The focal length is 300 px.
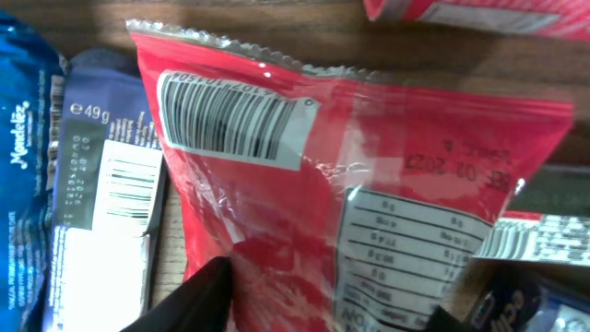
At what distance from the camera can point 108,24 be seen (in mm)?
107

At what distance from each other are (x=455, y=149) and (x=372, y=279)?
0.108 ft

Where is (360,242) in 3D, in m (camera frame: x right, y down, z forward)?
(0.013, 0.016, 0.063)

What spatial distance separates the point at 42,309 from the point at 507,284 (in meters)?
0.157

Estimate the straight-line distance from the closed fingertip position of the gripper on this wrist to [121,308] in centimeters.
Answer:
6.3

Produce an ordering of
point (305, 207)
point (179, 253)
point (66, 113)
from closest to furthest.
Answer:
point (305, 207)
point (66, 113)
point (179, 253)

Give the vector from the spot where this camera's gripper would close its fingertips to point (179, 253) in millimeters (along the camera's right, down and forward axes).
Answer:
(-46, 1, 23)

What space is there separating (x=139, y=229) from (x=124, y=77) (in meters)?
0.049

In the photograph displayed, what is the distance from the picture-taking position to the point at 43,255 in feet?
0.312

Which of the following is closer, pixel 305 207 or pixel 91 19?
pixel 305 207

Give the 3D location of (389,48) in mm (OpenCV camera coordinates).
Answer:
(31, -39, 99)

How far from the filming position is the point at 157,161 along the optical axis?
3.83 inches

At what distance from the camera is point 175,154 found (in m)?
0.081

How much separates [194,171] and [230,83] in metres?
0.025

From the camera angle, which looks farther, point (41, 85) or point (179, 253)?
point (179, 253)

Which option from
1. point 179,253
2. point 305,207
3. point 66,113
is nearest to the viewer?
point 305,207

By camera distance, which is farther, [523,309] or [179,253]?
[179,253]

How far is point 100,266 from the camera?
0.098m

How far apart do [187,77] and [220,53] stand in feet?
0.037

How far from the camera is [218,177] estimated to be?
0.253ft

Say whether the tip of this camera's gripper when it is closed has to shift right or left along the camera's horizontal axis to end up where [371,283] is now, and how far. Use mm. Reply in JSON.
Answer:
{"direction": "right", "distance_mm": 17}

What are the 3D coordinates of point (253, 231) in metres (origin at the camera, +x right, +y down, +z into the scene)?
(-0.011, 0.017, 0.077)

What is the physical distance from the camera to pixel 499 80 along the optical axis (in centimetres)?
9.8

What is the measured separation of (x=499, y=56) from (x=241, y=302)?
0.110m

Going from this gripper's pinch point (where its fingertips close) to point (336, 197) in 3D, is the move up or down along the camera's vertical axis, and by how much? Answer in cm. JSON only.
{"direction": "up", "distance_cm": 2.7}

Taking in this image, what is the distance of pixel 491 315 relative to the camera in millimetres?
103

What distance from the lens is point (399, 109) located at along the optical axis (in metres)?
0.074
